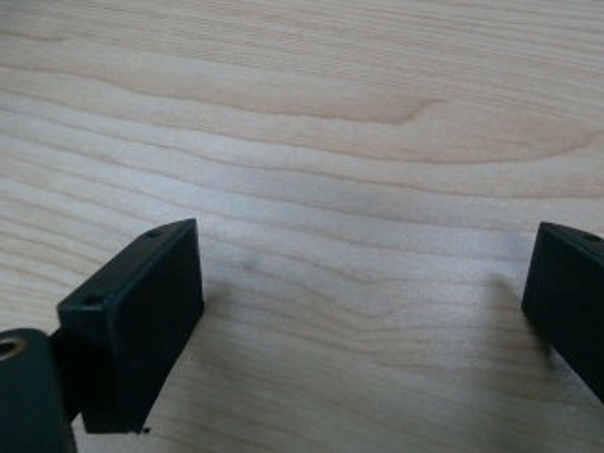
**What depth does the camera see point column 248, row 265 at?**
11.2 cm

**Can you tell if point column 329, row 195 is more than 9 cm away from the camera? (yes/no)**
yes

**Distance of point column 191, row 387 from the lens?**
10.0 cm

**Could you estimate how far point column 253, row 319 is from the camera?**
10.6 cm

